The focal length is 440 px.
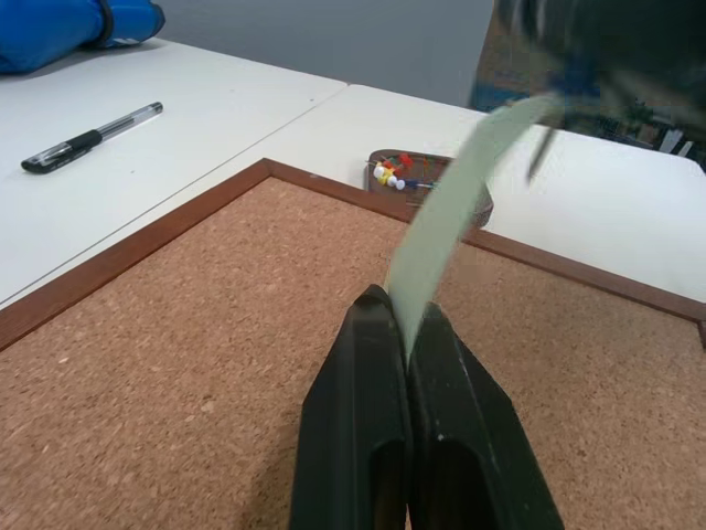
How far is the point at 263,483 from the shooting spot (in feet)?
0.435

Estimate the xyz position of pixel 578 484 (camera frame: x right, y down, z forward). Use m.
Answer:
(0.076, 0.073, 0.145)

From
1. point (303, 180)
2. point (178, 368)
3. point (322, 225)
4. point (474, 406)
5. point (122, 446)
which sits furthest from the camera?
point (303, 180)

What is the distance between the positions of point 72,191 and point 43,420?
17.9 cm

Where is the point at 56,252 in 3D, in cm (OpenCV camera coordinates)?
(-15.2, -0.8, 22.2)

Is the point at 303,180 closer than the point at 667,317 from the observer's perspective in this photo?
No

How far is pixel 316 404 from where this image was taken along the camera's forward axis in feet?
0.210

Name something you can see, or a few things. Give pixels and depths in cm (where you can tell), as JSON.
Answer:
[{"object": "green note", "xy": [463, 210]}, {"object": "tray", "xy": [426, 178], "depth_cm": 32.2}, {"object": "thin dark pushpin", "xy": [539, 154]}]

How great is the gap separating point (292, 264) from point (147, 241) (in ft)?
0.245

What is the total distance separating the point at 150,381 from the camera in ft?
0.511

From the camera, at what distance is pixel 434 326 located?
0.244 ft

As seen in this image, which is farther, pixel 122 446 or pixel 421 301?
pixel 122 446

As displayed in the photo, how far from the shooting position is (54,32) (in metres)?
0.427

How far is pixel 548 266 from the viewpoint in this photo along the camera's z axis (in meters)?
0.244

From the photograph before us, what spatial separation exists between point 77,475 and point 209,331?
0.066m

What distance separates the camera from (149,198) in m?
0.276

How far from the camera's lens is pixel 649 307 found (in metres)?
0.228

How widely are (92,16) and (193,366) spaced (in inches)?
19.25
